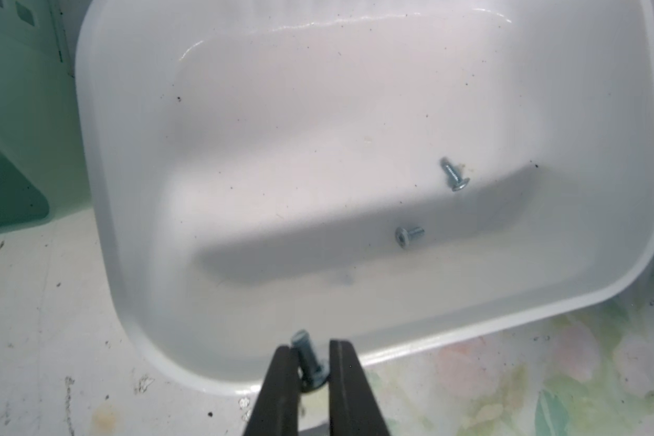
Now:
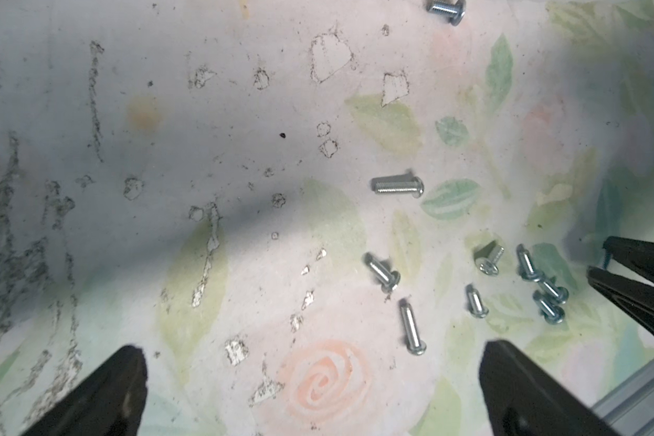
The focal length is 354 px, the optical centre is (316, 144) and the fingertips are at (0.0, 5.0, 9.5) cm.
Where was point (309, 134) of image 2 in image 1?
[232, 409]
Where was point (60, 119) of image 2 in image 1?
[47, 434]
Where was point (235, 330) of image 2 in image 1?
out of view
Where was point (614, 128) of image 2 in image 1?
[545, 342]
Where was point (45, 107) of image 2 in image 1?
[37, 428]
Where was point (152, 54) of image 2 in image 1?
[107, 376]
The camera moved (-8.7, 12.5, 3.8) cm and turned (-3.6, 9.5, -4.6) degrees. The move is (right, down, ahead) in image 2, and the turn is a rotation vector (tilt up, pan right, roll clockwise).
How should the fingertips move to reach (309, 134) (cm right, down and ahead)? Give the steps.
Same point in image 1: (232, 409)
Lens distortion: small, but non-square pixels can throw off triangulation
Depth by eye ≈ 15.7 cm
Right of the camera = (x − centre x) × depth ÷ focal length = (309 − 316) × 15.7 ÷ 354 = -0.3 cm
Down from the camera = (y − centre y) × depth ÷ focal length = (134 − 144) × 15.7 ÷ 354 = -0.4 cm
Offset = (right, down, depth) − fingertips = (-0.3, -0.4, 15.7) − (0.0, 5.0, 9.5) = (-0.3, -5.4, 6.2) cm
Between the fingers? no
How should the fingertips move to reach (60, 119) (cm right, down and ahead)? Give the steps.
Same point in image 1: (47, 434)
Lens distortion: small, but non-square pixels can throw off triangulation
Depth by eye ≈ 12.6 cm
Right of the camera = (x − centre x) × depth ÷ focal length = (60 − 316) × 12.6 ÷ 354 = -9.1 cm
Down from the camera = (y − centre y) × depth ÷ focal length = (119 − 144) × 12.6 ÷ 354 = -0.9 cm
Offset = (right, down, depth) − fingertips = (-9.1, -0.9, 12.6) − (0.0, 5.0, 9.5) = (-9.1, -5.9, 3.1) cm
Between the fingers? no
